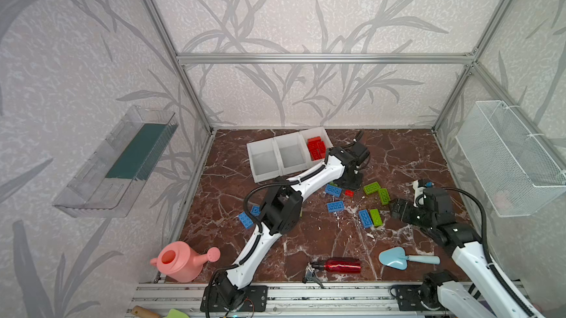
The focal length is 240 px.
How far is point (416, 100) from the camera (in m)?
1.154
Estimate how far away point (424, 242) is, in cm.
86.8
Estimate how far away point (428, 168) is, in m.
1.075
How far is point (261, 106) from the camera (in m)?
1.169
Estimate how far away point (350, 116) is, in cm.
122.7
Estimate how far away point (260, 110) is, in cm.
118.9
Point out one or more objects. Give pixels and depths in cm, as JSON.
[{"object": "white wire mesh basket", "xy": [508, 175], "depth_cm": 80.2}]
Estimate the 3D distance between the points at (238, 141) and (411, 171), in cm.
82.5
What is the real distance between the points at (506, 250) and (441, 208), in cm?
46.6
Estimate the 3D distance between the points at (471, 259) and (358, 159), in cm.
38.2
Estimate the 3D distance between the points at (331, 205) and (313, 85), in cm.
53.8
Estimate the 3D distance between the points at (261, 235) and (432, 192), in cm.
46.5
